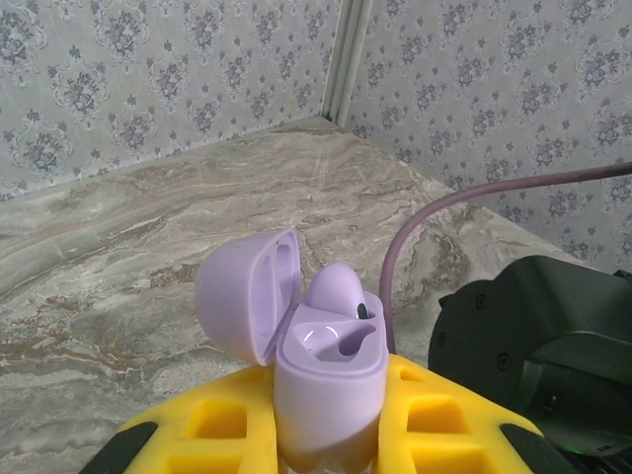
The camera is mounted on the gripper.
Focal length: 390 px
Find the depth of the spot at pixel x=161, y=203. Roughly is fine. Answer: Around 0.48 meters.
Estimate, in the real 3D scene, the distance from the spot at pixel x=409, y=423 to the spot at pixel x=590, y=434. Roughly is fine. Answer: approx 0.10 meters
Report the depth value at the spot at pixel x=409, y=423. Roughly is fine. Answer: Maybe 0.07 meters.
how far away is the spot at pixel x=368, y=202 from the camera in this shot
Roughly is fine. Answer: About 0.56 meters from the camera.
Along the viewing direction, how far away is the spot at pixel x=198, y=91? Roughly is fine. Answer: The camera is 0.57 meters from the spot at pixel x=198, y=91.
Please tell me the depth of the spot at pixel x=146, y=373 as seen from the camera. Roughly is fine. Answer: 0.32 meters from the camera.
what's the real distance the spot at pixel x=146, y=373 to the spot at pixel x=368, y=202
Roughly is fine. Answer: Close to 0.37 meters.
